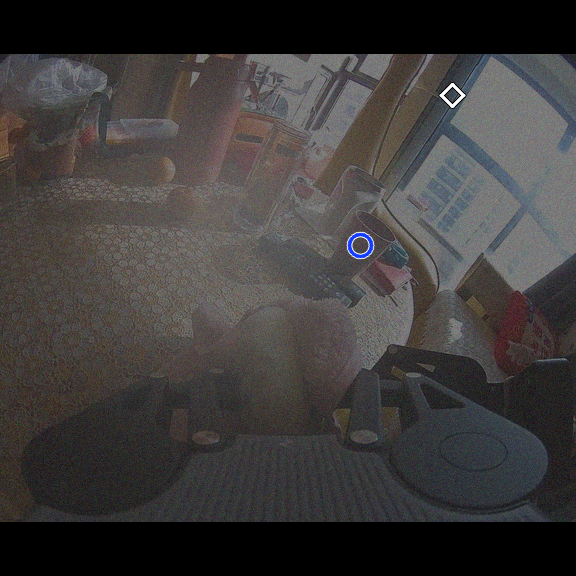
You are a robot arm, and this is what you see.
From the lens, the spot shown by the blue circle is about 39.3 cm away.
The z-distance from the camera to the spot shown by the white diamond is 74.2 cm.
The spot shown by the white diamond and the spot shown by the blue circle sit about 104.2 cm from each other.
